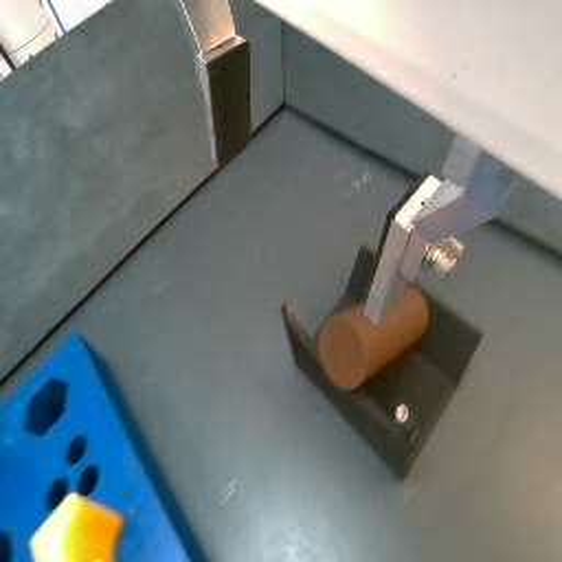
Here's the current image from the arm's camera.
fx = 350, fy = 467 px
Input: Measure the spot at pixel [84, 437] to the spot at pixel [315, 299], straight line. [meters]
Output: 0.24
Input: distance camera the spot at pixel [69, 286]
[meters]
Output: 0.42
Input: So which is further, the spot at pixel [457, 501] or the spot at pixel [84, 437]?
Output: spot at pixel [84, 437]
